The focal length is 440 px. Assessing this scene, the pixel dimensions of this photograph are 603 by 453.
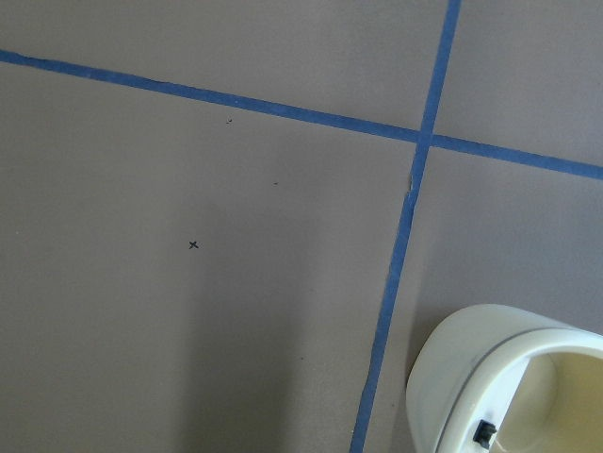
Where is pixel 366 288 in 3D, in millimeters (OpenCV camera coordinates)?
(53, 52, 358)

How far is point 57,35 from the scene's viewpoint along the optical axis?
1.230ft

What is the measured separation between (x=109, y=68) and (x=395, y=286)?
303mm

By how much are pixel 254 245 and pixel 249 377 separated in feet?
0.36

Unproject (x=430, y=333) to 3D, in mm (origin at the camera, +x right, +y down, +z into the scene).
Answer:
(104, 89, 356)

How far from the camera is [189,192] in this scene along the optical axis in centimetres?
36.6

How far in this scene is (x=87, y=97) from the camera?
372 mm

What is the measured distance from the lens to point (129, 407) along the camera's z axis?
36.8 cm

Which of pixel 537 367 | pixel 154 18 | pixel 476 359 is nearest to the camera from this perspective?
pixel 476 359

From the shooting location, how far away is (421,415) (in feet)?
0.90

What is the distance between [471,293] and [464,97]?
0.16 m

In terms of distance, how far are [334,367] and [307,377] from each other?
2.4 cm

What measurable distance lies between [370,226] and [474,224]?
0.08m

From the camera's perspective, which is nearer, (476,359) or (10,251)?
(476,359)

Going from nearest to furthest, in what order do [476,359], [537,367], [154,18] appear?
[476,359] < [537,367] < [154,18]

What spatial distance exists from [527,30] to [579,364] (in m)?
0.26

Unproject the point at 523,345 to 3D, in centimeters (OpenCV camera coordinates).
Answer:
(11.1, 6.1, 21.8)

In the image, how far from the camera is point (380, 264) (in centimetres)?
35.7

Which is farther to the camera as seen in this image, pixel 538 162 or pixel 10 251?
pixel 10 251

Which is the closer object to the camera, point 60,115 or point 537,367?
point 537,367

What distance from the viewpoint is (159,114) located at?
14.50 inches

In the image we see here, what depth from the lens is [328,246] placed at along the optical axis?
36.0 centimetres

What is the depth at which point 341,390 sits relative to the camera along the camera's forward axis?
358 millimetres
